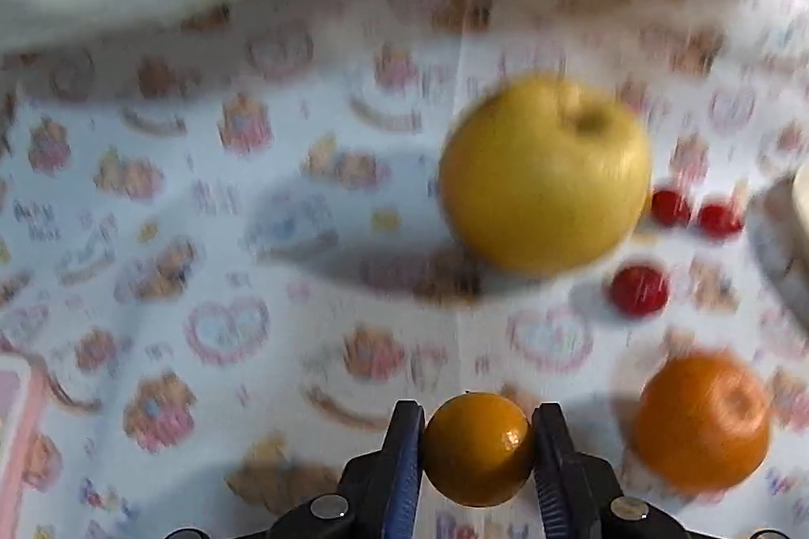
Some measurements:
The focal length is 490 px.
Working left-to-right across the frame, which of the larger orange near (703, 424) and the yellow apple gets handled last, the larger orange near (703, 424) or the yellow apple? The larger orange
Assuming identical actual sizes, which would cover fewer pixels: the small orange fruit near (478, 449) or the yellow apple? The yellow apple
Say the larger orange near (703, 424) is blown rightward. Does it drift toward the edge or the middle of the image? The edge
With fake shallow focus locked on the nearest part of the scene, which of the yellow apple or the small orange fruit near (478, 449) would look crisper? The small orange fruit
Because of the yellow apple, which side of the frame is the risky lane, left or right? Right
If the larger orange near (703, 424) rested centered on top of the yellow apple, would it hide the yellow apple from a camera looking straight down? No
